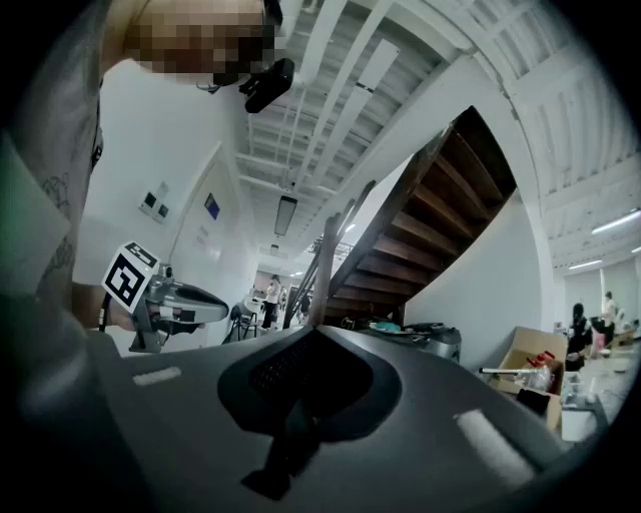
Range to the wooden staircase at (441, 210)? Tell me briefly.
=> 1.07 m from the camera.
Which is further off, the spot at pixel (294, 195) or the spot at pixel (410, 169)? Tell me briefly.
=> The spot at pixel (294, 195).
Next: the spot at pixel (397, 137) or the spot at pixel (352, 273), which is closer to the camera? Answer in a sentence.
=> The spot at pixel (397, 137) is closer.
